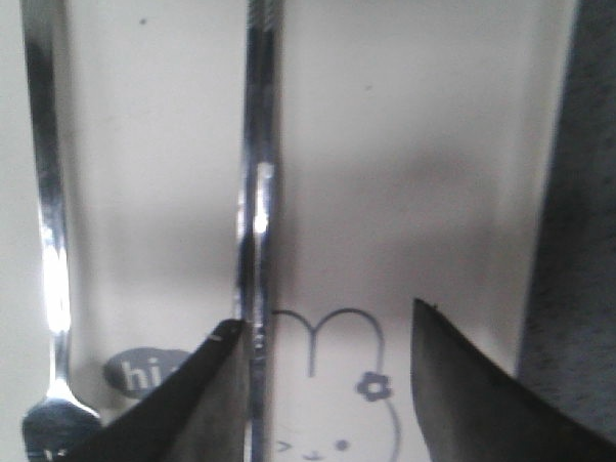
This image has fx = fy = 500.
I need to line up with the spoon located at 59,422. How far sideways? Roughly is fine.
8 centimeters left
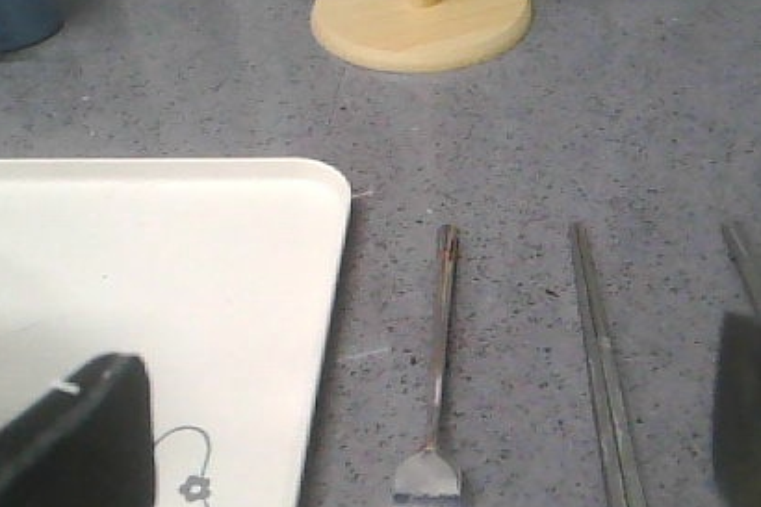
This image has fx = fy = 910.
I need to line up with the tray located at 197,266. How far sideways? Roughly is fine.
11 centimeters left
